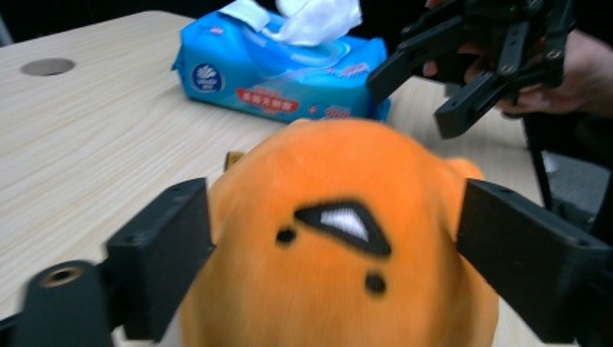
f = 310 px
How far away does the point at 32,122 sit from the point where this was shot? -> 0.272 metres
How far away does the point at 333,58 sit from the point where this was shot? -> 0.314 metres
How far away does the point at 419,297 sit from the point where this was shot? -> 0.086 metres
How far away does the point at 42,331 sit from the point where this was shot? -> 0.046 metres
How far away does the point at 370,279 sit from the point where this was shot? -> 0.086 metres
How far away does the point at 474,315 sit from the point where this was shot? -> 0.095 metres
